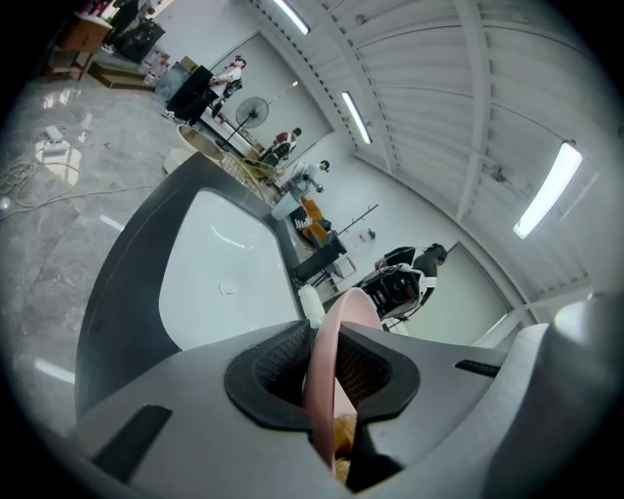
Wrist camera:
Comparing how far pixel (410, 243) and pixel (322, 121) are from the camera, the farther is pixel (322, 121).
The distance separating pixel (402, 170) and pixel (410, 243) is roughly 1.84 m.
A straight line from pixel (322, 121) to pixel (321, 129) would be 0.23 m long.
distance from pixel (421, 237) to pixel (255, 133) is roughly 4.62 m
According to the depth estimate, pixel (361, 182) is 3.71 m from the camera.
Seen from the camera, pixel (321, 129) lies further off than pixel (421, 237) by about 1.08 m.
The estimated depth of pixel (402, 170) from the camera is 3.01 m.
